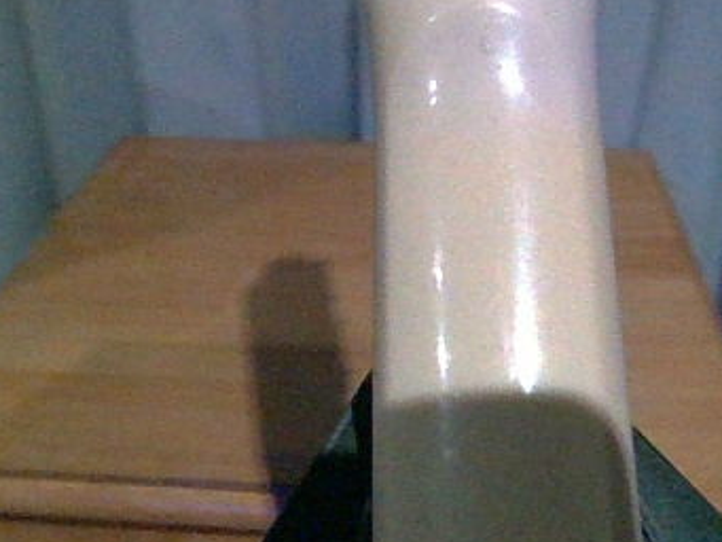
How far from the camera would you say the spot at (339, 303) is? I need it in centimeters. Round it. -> About 53 centimeters.
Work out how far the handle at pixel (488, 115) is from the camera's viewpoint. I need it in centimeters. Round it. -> 8 centimeters from the camera.
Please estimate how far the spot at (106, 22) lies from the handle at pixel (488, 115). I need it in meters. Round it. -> Estimated: 0.67 meters.
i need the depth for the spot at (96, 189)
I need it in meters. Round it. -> Looks like 0.63 meters.
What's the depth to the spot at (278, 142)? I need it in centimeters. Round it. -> 69 centimeters.
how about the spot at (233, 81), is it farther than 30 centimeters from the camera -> yes
